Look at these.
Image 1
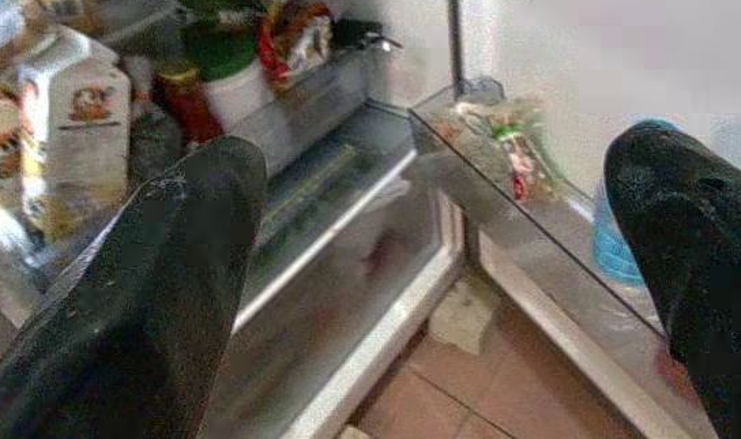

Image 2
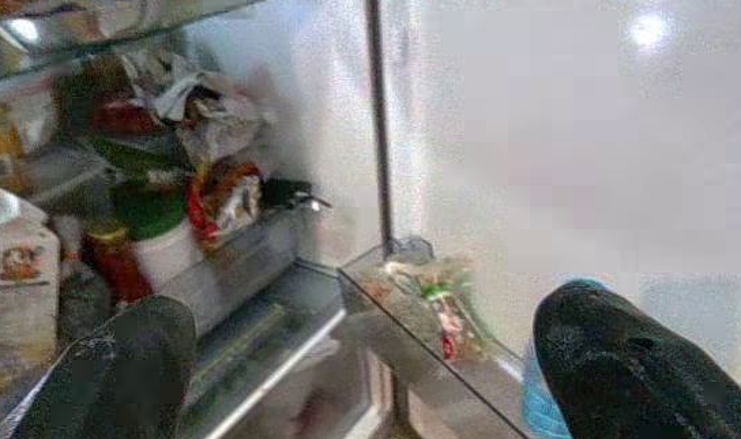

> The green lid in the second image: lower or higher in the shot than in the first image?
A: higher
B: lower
B
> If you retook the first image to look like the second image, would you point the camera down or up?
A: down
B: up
B
